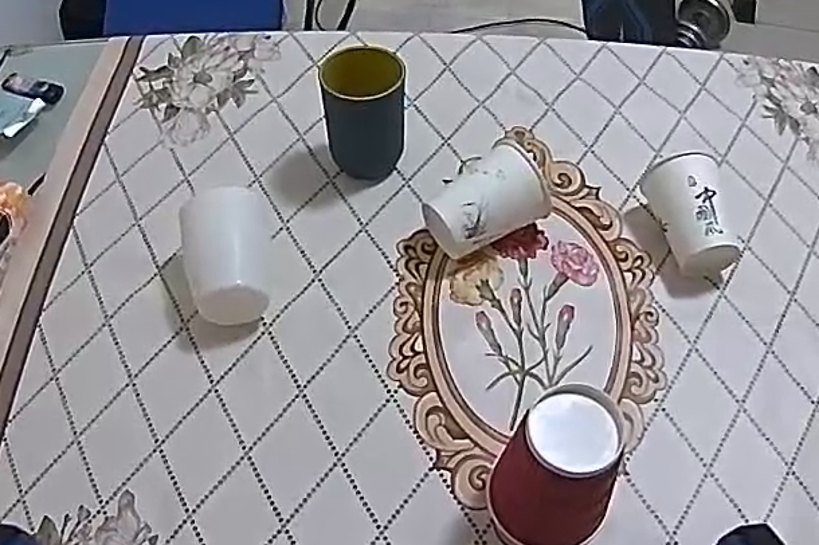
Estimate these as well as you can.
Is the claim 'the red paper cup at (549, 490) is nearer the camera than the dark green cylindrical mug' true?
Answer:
yes
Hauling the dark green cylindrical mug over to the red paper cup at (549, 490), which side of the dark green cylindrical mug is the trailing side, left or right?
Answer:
left
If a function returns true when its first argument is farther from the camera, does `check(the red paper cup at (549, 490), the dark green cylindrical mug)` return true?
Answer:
no
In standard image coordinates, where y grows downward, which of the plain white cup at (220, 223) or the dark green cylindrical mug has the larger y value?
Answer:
the plain white cup
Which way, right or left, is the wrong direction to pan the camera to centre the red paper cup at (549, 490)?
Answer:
left
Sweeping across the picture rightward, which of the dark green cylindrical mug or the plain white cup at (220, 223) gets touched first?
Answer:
the plain white cup
